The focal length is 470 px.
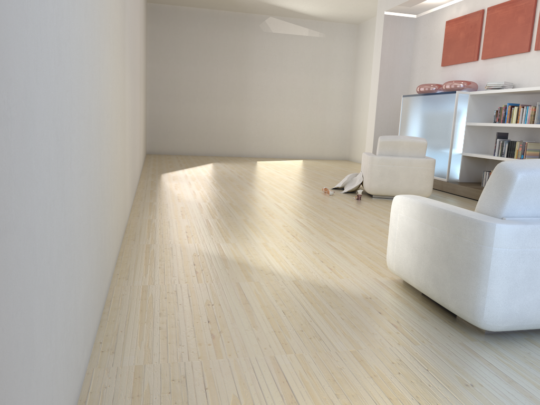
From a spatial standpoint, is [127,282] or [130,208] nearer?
[127,282]

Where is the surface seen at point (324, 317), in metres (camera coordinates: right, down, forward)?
(0.27, 0.58, 2.37)

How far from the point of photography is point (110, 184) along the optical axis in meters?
2.64

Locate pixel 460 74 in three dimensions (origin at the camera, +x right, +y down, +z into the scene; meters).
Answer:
(3.30, -2.22, 8.12)

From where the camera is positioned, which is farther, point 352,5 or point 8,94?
point 352,5

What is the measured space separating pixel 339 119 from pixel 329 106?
46 centimetres

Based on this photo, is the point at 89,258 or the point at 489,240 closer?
the point at 89,258

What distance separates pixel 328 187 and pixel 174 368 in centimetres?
557

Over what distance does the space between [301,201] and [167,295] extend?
347 cm

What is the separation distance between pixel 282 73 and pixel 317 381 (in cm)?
1109

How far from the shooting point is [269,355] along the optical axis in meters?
1.96

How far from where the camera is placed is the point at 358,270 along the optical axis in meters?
3.17

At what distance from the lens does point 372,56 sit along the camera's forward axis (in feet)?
37.6

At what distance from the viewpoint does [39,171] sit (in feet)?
3.40

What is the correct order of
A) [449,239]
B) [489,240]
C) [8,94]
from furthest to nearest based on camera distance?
[449,239] > [489,240] > [8,94]

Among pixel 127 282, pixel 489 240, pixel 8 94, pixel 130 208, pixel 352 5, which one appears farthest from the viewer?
pixel 352 5

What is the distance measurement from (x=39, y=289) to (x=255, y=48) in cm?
1155

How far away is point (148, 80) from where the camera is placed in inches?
449

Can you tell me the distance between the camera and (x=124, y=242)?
3.57 metres

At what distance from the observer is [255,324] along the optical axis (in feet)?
7.40

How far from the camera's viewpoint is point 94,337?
2004 millimetres

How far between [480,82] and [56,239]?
781cm

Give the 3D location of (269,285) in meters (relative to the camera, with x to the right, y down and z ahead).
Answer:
(0.00, 0.49, 2.80)
